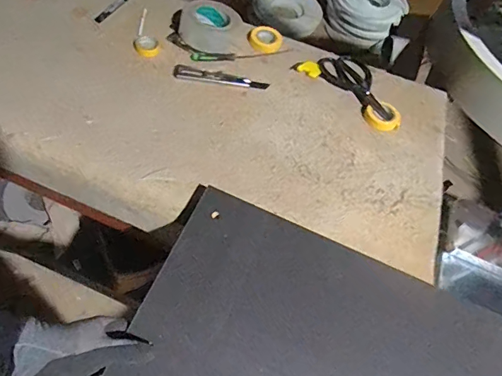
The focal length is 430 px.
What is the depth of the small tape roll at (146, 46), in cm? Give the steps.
Opposite edges: (133, 46), (159, 46)
Physical size ≈ 5.2 cm
Apparent size = 159 - 133 = 26 px
Depth = focal length · physical size / apparent size = 430 · 5.2 / 26 = 86.0 cm
